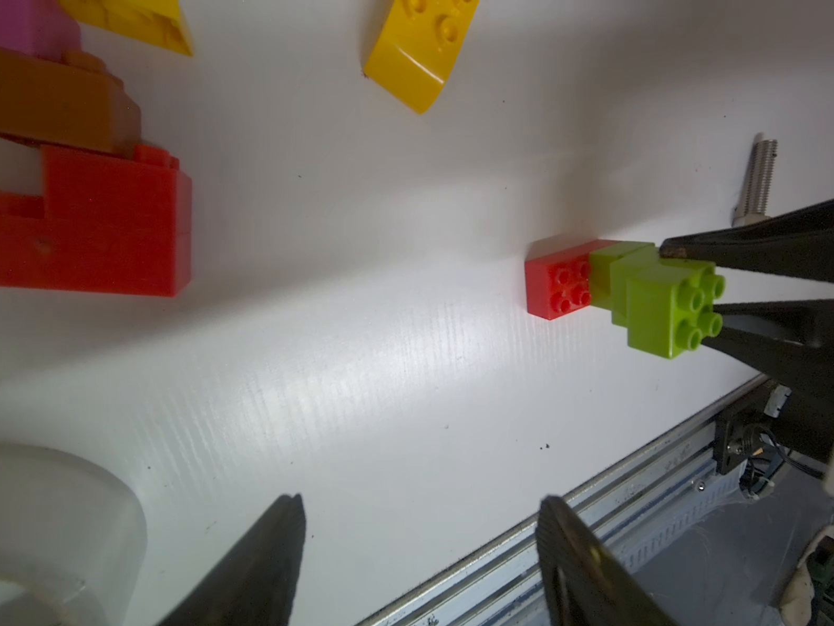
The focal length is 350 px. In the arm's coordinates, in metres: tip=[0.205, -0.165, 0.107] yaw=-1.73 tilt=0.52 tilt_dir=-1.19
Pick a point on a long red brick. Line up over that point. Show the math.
Long red brick: at (27, 246)
Going straight down, the gripper lands at: (338, 385)
Offset right in the picture ≈ -0.092 m
Offset up in the picture ≈ 0.067 m
Picture right, in the arm's axes = (cos(yaw), sin(yaw)) = (cos(-1.73), sin(-1.73)) = (-0.159, -0.987)
Picture up, in the arm's axes = (-sin(yaw), cos(yaw)) = (0.987, -0.159)
Move = offset right × picture right + offset up × picture up = -0.092 × (-0.159, -0.987) + 0.067 × (0.987, -0.159) = (0.081, 0.080) m
Target = tip + move = (0.205, -0.165) + (0.081, 0.080) = (0.286, -0.085) m
Length of the move = √(0.081² + 0.080²) = 0.114 m
Lined up before the move (within 0.02 m)? 0.114 ≥ 0.02, so no
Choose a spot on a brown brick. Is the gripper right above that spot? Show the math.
Brown brick: at (33, 104)
Going straight down, the gripper lands at: (338, 385)
Offset right in the picture ≈ -0.083 m
Offset up in the picture ≈ 0.102 m
Picture right, in the arm's axes = (cos(yaw), sin(yaw)) = (cos(-1.73), sin(-1.73)) = (-0.159, -0.987)
Picture up, in the arm's axes = (-sin(yaw), cos(yaw)) = (0.987, -0.159)
Move = offset right × picture right + offset up × picture up = -0.083 × (-0.159, -0.987) + 0.102 × (0.987, -0.159) = (0.114, 0.066) m
Target = tip + move = (0.205, -0.165) + (0.114, 0.066) = (0.319, -0.099) m
Length of the move = √(0.114² + 0.066²) = 0.132 m
Lined up (within 0.02 m)? 0.132 ≥ 0.02, so no
